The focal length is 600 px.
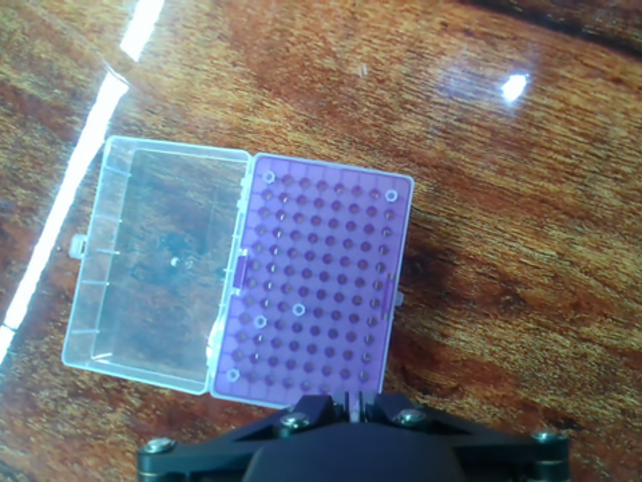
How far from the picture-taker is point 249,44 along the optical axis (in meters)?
0.362

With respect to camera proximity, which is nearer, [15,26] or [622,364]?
[622,364]

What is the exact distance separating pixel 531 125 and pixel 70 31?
10.98 inches

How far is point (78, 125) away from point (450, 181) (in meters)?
0.221

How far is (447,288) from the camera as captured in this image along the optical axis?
0.336 metres

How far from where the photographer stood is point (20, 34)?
377 mm

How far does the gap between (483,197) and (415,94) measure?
0.236ft

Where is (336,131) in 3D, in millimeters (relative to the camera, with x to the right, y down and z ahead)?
(9, -64, 351)

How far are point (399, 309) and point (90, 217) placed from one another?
187 millimetres

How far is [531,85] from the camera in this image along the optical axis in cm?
34.1

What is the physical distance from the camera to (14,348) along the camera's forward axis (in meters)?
0.359

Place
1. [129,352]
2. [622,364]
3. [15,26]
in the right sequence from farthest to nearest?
[15,26] → [129,352] → [622,364]

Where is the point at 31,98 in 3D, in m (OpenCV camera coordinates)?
(-0.171, -0.085, 0.373)

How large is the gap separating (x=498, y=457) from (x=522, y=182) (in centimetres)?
24.7

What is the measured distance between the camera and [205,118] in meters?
0.360

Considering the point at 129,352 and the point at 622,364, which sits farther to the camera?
the point at 129,352

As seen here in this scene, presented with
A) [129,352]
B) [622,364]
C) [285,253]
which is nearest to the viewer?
[285,253]

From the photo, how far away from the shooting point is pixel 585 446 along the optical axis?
0.320 metres

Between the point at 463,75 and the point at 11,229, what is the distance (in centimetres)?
27.7

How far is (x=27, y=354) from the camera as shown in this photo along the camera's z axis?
35.8 centimetres

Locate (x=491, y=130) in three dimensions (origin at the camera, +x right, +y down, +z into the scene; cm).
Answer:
(9.8, -6.4, 34.1)

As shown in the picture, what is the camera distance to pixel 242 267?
302 millimetres
